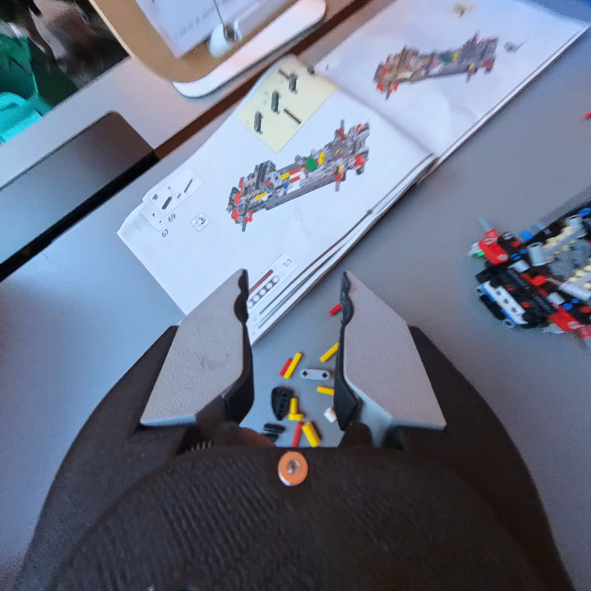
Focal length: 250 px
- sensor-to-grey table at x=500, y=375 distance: 19.6 centimetres
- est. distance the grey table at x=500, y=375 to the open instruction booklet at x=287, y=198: 23.6 centimetres
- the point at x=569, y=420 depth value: 18.5 centimetres
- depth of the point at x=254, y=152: 25.7 centimetres
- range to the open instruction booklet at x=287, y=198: 24.0 centimetres
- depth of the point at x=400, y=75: 27.8 centimetres
